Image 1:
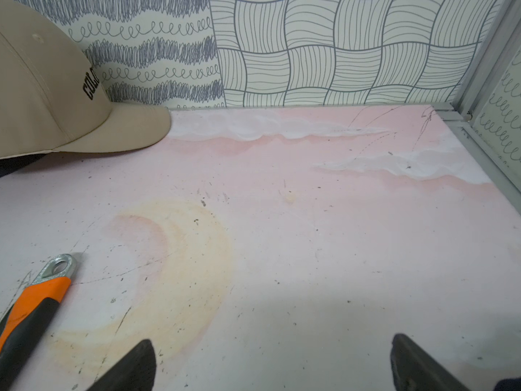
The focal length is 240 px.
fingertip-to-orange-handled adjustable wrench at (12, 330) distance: 18.6 cm
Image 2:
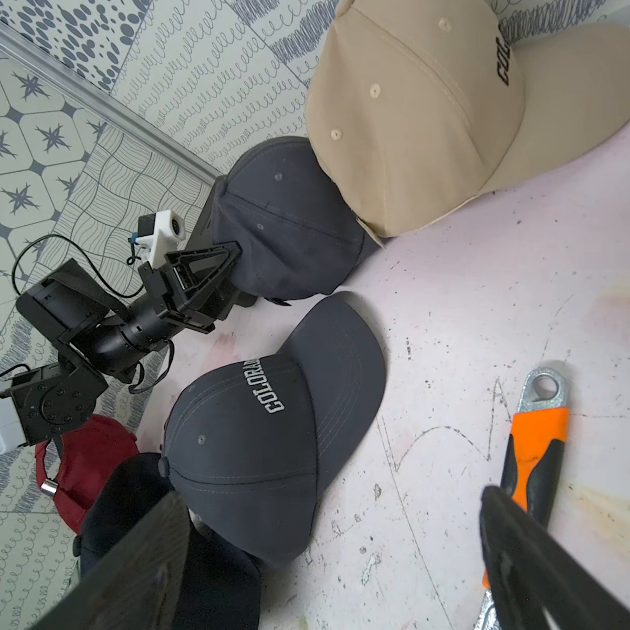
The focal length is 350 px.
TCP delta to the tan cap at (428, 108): 6.6 cm right, 9.4 cm up and 20.7 cm forward
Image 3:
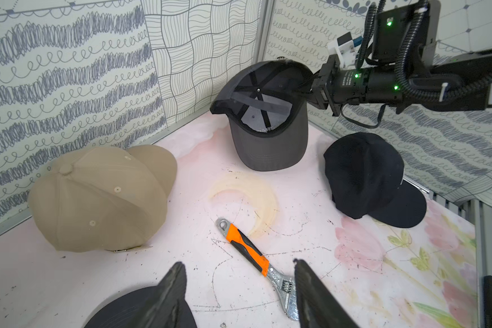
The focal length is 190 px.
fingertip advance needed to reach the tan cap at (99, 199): 16.3 cm
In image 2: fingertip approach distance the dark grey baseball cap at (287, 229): 27.4 cm
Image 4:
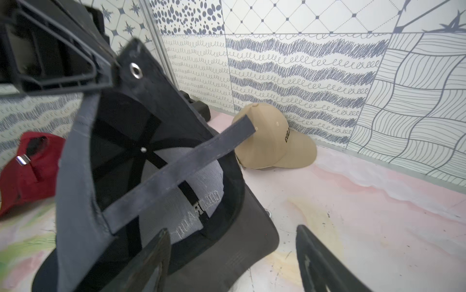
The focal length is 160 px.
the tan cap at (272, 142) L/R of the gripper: right
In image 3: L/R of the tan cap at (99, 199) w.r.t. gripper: left
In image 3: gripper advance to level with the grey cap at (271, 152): 33.6 cm
